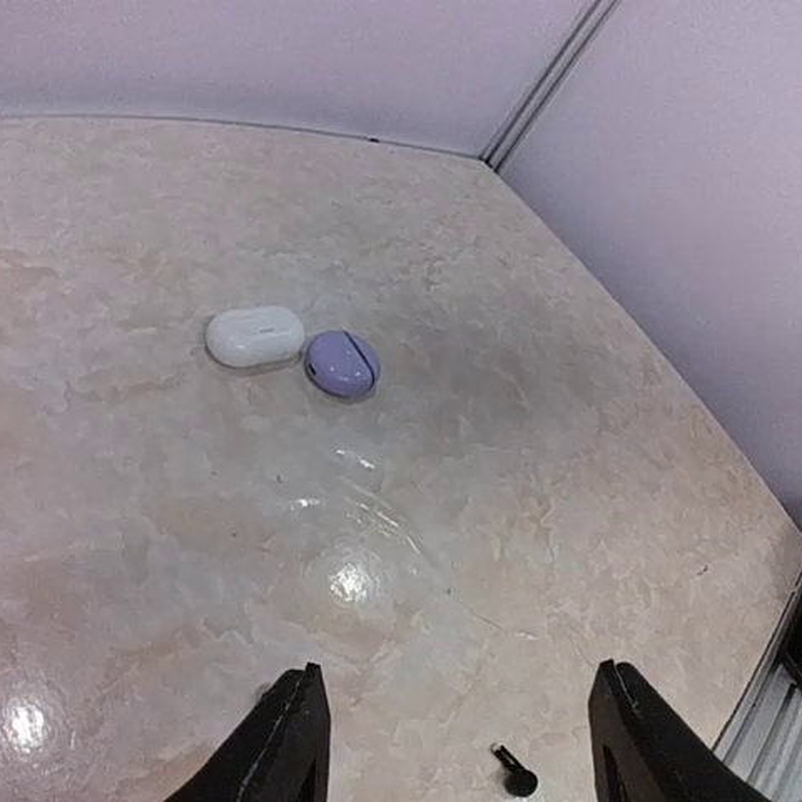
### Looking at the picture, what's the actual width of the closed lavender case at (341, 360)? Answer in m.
Approximately 0.051m

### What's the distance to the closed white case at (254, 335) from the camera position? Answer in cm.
Approximately 34.2cm

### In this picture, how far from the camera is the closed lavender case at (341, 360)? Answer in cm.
Approximately 37.0cm

